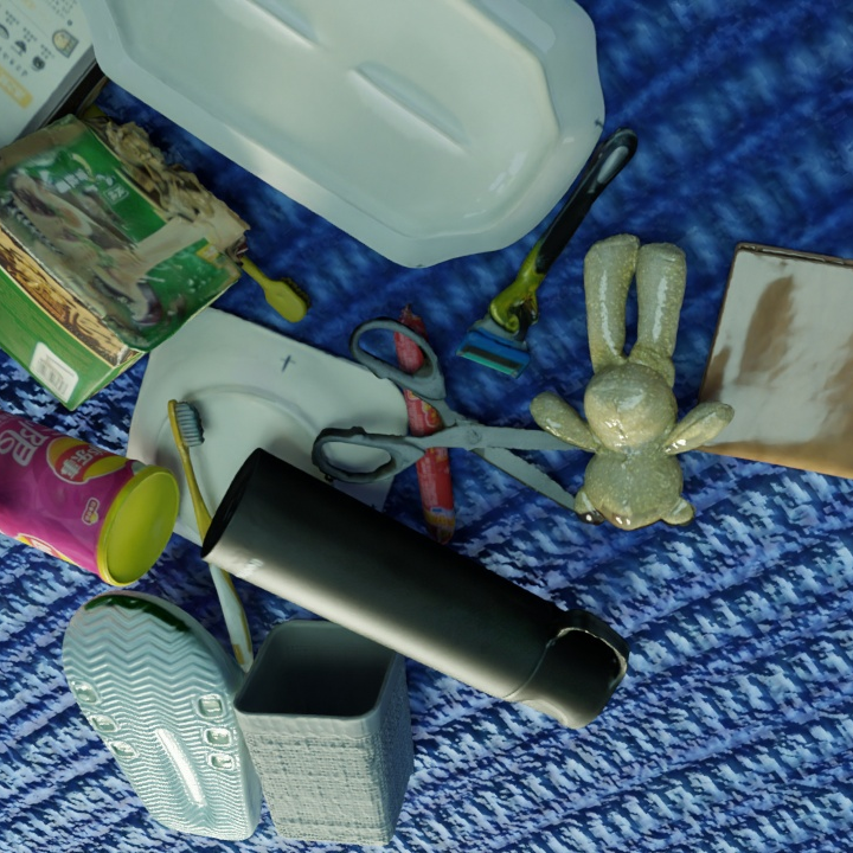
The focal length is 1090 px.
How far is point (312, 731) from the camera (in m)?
0.644
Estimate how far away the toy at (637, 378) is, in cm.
56.6
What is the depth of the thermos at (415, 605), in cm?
60.9
